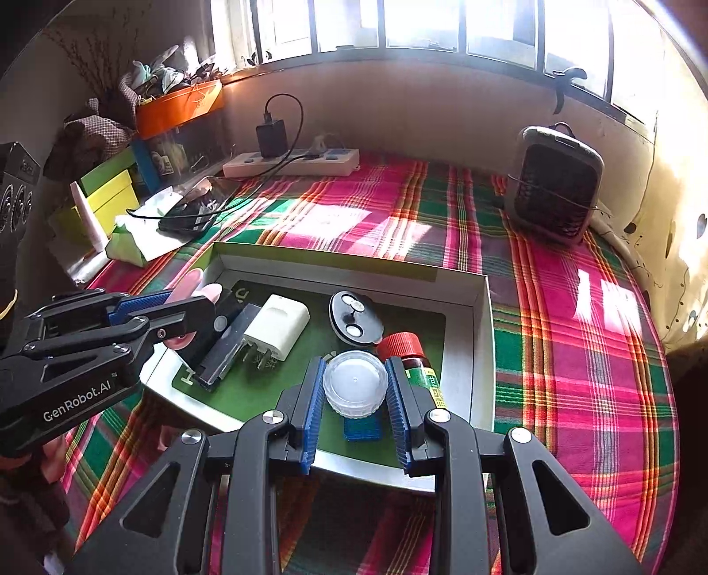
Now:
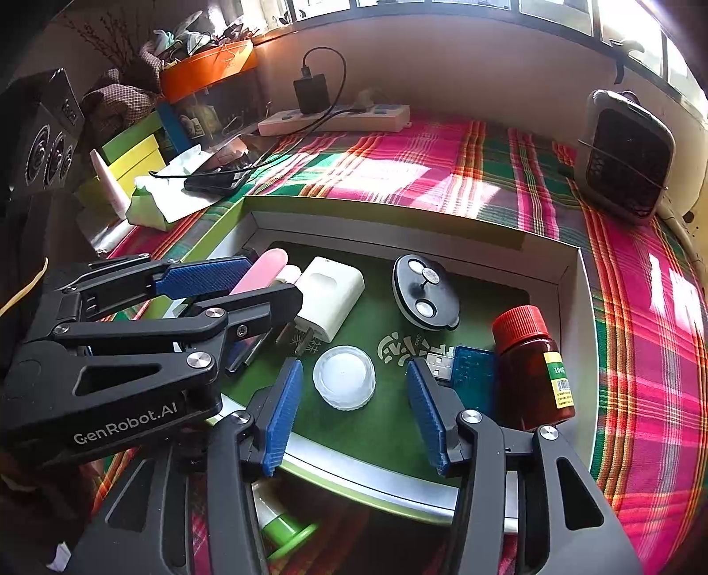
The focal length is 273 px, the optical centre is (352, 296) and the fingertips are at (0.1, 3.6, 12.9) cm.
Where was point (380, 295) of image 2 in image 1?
[322, 322]
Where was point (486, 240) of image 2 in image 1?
[407, 276]
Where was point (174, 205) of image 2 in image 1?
[150, 243]
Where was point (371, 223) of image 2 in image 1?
[314, 266]
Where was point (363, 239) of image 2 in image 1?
[309, 279]
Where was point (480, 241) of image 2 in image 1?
[402, 277]
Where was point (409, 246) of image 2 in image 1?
[346, 283]
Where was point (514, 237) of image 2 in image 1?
[430, 272]
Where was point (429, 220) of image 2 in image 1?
[358, 263]
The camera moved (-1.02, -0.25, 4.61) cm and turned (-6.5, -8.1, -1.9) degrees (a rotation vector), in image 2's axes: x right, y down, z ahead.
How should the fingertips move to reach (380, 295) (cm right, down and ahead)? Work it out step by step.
Same point in image 1: (322, 322)
Lens distortion: small
With the camera's turn undone = (322, 322) rotated by (6.5, 8.1, 1.9) degrees = (360, 290)
Shift in x = 360 - 380 = -20 px
Pixels from centre = 360 - 352 = 8 px
Depth = (focal length * move right - pixels from centre * move ahead) / shift = (273 * (-1.02) - 8 * 4.61) / (-20) = (-278.46 - 36.88) / (-20) = -315.34 / (-20) = 15.8 cm
Right of the camera = (x - centre x) * depth / focal length = (380 - 352) * 15.8 / 273 = 1.6 cm
Down from the camera = (y - centre y) * depth / focal length = (295 - 296) * 15.8 / 273 = -0.1 cm
From the fingertips = (right, down, depth) - fingertips = (1.6, -0.1, 15.8) - (0.1, 3.6, 12.9) = (1.5, -3.7, 2.9) cm
Would the fingertips close on that exact spot? no
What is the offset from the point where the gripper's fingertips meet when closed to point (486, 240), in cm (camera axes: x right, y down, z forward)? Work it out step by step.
Same point in image 1: (407, 276)
Lens distortion: too large to triangulate
Depth by eye: about 14.6 cm
Right of the camera: about 8.0 cm
Down from the camera: about -3.3 cm
From the fingertips = (right, down, depth) - fingertips = (8.0, -3.3, 14.6) - (0.1, 3.6, 12.9) = (7.9, -6.9, 1.7) cm
Would the fingertips close on that exact spot? no
